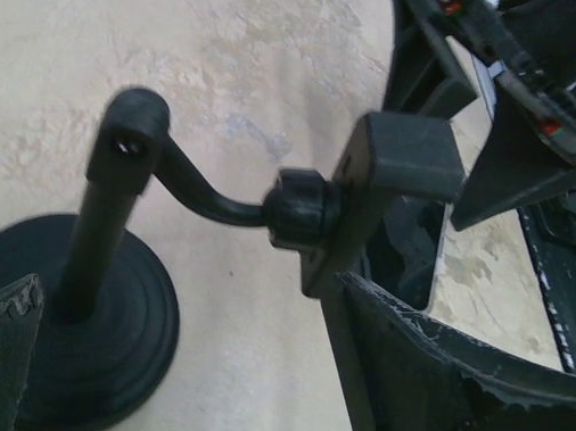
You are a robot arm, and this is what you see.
Q1. how far forward must the claw go to be level with the black round-based plastic phone stand at (103, 356)
A1. Around 17 millimetres

Q2. Figure out whether the black round-based plastic phone stand at (103, 356) lies left or right of the hand.
A2. Left

